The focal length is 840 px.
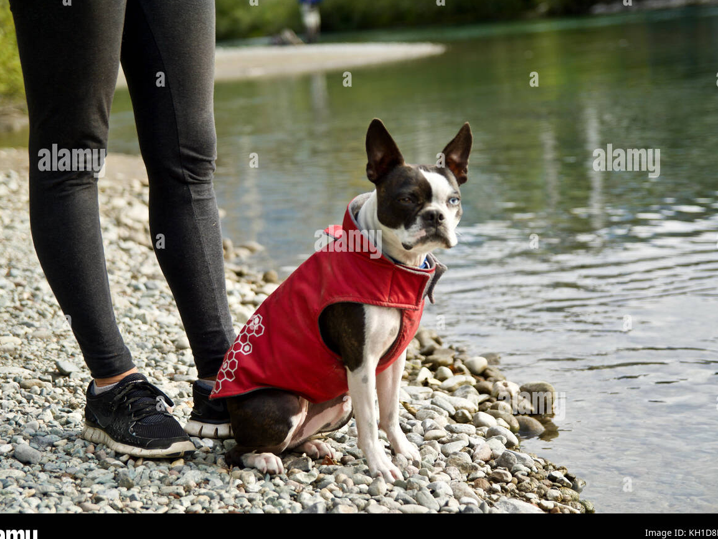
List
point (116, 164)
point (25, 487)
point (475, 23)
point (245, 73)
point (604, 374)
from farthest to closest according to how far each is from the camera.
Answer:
1. point (475, 23)
2. point (245, 73)
3. point (116, 164)
4. point (604, 374)
5. point (25, 487)

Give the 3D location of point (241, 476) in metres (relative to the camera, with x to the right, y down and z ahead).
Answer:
(-0.40, 0.71, 2.85)

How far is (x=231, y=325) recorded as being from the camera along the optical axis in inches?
123

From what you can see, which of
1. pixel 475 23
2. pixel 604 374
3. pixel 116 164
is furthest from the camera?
pixel 475 23

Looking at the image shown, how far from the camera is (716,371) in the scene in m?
4.22

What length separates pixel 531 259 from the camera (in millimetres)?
6248

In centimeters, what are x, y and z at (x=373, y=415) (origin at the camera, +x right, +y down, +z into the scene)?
(5, 50, 287)

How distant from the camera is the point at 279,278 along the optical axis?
6.38 meters

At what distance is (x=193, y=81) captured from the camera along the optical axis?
2736 mm

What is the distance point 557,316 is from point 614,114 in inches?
303

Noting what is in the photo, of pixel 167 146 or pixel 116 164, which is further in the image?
pixel 116 164

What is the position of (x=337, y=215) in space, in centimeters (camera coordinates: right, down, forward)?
(-20, -50, 775)

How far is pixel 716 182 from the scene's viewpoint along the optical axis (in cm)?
772

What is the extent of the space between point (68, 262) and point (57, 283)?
0.30 ft

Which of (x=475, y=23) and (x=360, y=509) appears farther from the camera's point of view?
(x=475, y=23)

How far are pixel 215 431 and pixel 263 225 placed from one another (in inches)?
193

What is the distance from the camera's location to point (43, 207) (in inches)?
104

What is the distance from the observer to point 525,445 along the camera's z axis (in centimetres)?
372

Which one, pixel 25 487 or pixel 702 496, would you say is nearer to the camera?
pixel 25 487

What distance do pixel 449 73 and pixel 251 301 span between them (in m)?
17.3

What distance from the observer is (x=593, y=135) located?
35.1 ft
